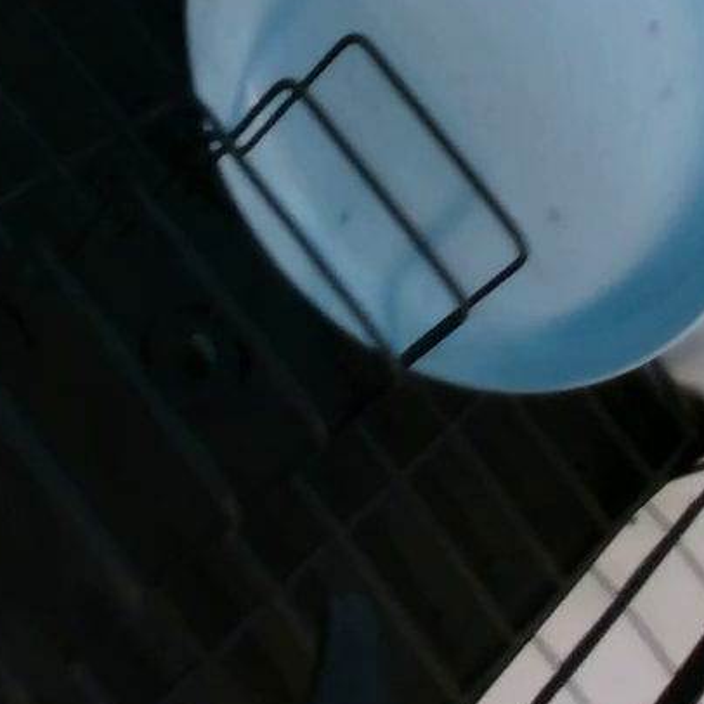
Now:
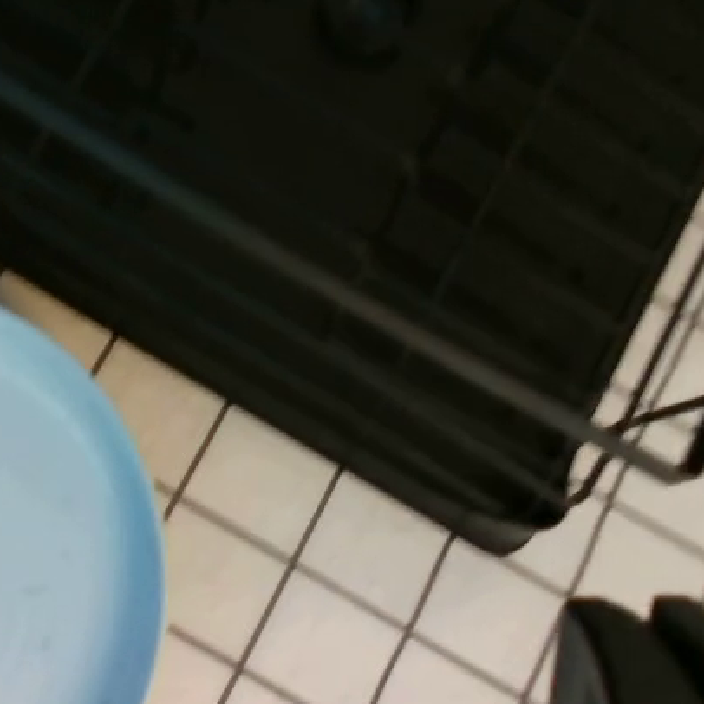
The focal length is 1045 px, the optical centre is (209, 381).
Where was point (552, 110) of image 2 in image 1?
[361, 493]
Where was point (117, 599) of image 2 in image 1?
out of view
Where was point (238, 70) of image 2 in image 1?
[34, 327]
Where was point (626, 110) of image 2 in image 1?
[438, 520]
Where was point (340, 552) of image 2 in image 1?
out of view
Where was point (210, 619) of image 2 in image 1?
out of view
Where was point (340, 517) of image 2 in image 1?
out of view
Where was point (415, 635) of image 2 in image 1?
out of view
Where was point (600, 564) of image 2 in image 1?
out of view
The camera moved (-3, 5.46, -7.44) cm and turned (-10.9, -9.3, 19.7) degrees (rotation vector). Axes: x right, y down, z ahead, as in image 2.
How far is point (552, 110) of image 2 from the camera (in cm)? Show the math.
Match in image 1: (361, 493)
Lens distortion: small
Without the rotation = (361, 493) rotated by (10.9, 9.3, -19.7) degrees = (534, 207)
Shift in y = 207 − 110 = 97 px
Pixels from centre = 207 − 381 = -174 px
Depth = (focal length × move down − pixels from centre × move ahead) / shift = (1045 × 5.46 − (-174) × (-7.44)) / 97 = (5705.7 − 1294.56) / 97 = 4411.14 / 97 = 45.5 cm
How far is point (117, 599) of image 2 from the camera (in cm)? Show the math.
Match in image 1: out of view, so can't triangulate
Estimated depth ≈ 37.2 cm
